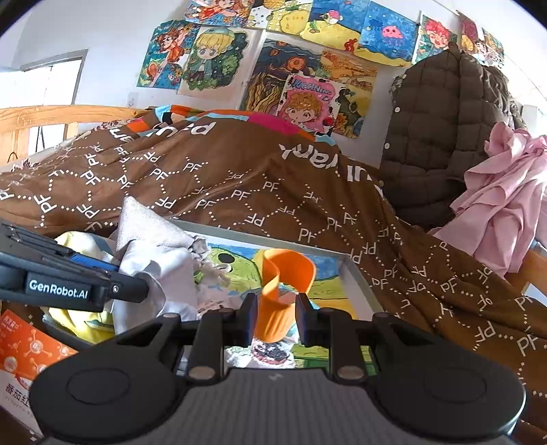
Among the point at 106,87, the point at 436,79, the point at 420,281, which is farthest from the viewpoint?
the point at 106,87

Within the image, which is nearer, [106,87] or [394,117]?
[394,117]

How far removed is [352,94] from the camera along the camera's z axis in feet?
3.061

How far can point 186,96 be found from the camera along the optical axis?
965 mm

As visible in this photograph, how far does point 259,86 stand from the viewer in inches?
37.18

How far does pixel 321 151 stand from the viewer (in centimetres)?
61.9

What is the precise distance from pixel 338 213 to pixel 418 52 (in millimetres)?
1026

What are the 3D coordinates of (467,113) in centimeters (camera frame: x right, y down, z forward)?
(53.2, -34.8, 49.4)

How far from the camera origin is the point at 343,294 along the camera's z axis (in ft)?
1.185

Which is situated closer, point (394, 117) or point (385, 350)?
point (385, 350)

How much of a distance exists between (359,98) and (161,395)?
3.819ft

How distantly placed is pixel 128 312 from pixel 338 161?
56.8cm

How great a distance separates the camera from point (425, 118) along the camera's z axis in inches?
24.40

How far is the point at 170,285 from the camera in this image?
0.196 meters

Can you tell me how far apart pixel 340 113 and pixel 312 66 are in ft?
0.800

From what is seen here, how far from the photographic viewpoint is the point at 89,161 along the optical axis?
364 mm

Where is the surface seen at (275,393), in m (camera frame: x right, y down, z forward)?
(0.000, 0.035, 0.049)

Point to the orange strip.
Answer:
(283, 284)

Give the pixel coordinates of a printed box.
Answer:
(20, 356)
